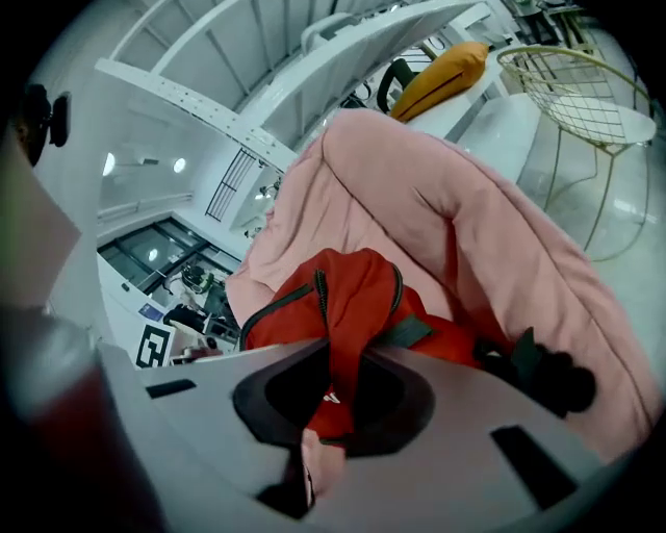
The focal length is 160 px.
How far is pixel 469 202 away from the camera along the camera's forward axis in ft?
0.491

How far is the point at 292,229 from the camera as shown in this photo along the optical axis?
0.324 metres

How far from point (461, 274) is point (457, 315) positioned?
10.9 cm

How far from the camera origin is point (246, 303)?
0.421m

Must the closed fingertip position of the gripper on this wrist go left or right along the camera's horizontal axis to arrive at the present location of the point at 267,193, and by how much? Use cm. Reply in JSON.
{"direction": "left", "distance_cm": 214.5}

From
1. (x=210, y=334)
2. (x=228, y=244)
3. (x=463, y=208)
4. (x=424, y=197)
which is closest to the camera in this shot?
(x=463, y=208)

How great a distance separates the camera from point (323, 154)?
0.296 m

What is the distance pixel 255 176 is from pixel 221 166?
51.07 inches

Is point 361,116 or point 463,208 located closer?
point 463,208

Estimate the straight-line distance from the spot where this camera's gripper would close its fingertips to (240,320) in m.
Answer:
0.427

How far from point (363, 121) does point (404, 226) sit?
20.2cm

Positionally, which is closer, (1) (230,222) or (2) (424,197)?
(2) (424,197)

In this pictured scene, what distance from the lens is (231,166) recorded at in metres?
4.381

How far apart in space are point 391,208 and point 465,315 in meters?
0.245

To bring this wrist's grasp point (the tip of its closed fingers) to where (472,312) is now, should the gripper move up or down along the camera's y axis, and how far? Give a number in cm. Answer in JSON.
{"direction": "down", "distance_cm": 3.3}

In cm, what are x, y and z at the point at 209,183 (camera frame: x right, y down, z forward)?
(-443.3, -274.3, 427.3)

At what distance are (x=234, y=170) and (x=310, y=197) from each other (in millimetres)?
6239

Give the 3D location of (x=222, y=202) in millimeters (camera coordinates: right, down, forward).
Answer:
(-4097, -2141, 4706)

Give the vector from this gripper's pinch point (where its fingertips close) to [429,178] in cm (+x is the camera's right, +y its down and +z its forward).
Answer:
(13.0, -16.5, 7.2)

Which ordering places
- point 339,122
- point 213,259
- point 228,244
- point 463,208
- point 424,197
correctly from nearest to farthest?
1. point 463,208
2. point 424,197
3. point 339,122
4. point 213,259
5. point 228,244

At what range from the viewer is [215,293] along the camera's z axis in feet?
6.205

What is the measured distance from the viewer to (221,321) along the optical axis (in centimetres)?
189.8

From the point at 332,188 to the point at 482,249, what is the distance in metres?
0.283

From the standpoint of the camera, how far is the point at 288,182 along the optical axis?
0.991 ft

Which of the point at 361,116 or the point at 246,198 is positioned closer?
the point at 361,116

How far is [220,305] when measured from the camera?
1.878 m

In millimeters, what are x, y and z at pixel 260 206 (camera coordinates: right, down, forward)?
(-2623, -1920, 4952)
